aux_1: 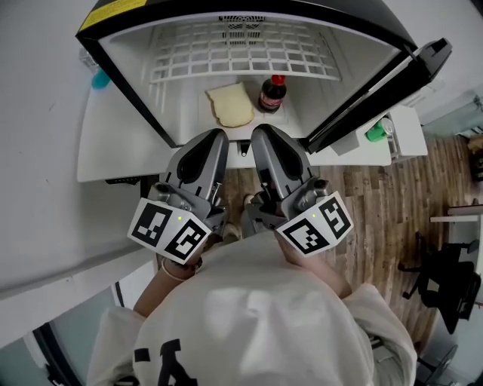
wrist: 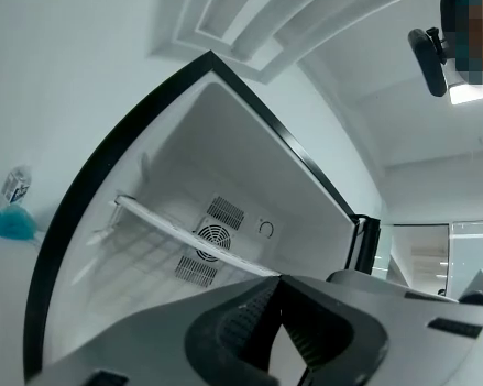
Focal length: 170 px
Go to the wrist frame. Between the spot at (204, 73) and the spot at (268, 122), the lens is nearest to the spot at (204, 73).
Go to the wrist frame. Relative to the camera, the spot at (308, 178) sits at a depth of 22.9 cm.
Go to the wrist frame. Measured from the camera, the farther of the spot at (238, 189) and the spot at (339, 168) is the spot at (339, 168).
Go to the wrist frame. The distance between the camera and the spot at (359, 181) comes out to 142.9 cm.
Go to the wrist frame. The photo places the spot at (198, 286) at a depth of 33.6 cm.
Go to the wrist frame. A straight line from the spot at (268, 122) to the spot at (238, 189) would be 21.1 cm long.
